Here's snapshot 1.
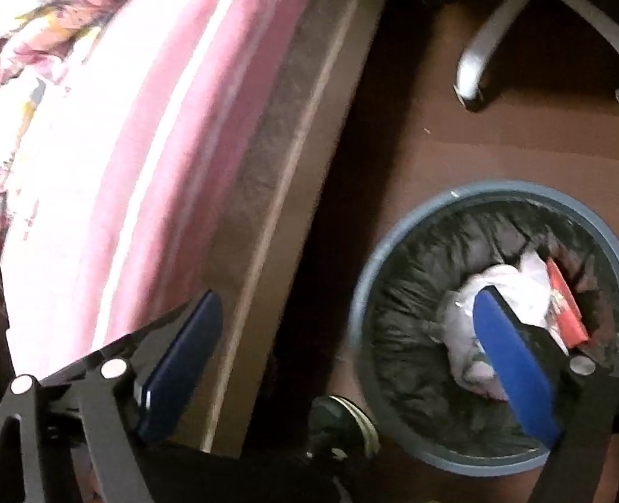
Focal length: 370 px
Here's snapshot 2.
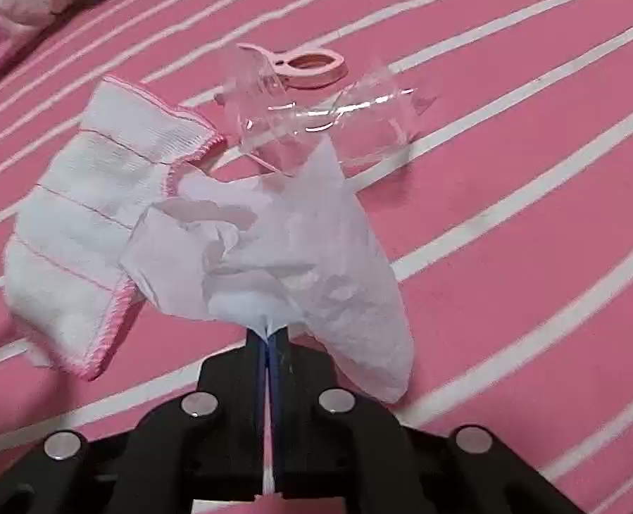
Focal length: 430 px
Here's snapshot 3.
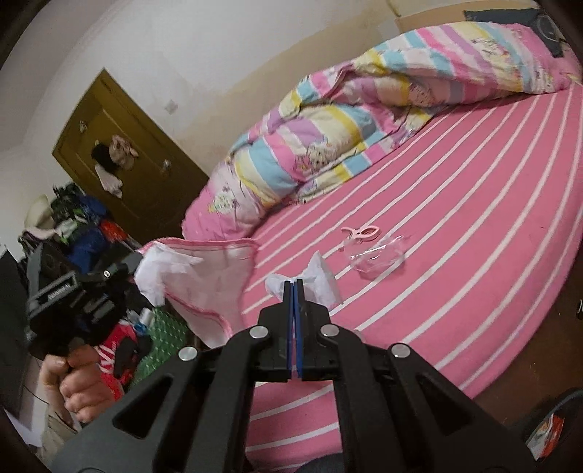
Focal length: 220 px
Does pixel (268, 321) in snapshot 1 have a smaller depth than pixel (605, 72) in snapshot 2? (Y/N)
N
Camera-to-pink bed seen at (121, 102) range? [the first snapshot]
16 in
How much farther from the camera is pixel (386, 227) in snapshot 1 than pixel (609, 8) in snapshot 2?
17 in
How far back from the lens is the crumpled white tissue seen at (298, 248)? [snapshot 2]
4 in
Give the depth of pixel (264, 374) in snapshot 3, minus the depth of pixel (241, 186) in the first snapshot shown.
-16 in
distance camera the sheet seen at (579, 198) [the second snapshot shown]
8 in
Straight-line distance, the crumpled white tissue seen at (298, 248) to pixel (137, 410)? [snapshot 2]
6 in
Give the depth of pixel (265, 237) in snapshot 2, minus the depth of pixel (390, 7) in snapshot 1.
-28 in
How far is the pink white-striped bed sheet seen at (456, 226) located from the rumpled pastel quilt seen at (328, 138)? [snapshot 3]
18 in
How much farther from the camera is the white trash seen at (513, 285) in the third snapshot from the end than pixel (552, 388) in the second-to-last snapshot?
11 in
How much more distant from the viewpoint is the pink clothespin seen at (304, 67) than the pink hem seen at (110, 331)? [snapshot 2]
3 in
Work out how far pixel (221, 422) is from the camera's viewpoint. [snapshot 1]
20 in
